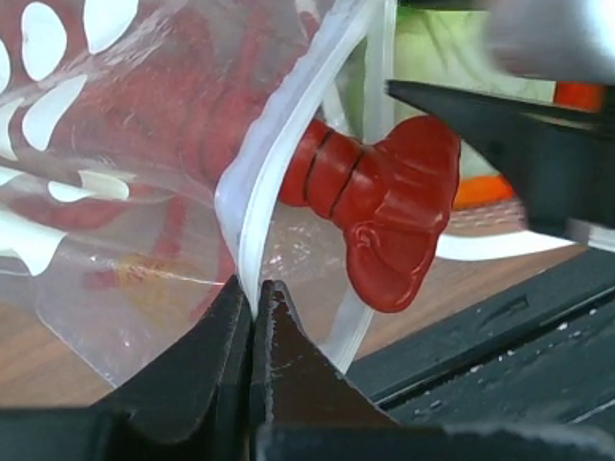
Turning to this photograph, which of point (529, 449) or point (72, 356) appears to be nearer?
point (529, 449)

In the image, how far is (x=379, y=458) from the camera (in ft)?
0.109

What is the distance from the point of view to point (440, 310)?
40.7cm

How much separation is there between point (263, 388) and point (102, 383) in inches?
12.64

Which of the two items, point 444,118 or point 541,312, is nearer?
point 444,118

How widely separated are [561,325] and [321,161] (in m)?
0.268

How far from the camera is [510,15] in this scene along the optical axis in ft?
0.229

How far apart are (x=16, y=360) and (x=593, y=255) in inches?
14.78

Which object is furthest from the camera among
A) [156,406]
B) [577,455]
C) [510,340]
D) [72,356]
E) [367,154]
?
[510,340]

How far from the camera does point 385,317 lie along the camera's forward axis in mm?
401

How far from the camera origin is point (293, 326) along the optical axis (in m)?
0.110

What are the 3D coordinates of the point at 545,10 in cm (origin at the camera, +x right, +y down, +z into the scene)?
(2.5, -2.3, 6.4)

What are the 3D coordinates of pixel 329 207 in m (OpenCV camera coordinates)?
(0.008, -0.009, 0.237)

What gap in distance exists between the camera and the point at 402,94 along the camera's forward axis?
0.701ft

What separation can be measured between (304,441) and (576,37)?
4.8 centimetres

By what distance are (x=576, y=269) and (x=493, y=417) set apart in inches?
4.45

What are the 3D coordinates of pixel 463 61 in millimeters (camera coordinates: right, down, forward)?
(67, -73, 263)

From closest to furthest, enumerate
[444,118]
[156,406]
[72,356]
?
[156,406]
[444,118]
[72,356]

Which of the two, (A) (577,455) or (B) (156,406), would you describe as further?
(B) (156,406)

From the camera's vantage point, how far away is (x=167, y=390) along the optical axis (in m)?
0.082

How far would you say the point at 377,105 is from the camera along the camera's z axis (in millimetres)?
255

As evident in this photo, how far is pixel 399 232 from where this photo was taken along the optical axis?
0.230 metres

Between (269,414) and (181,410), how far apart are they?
0.010 m
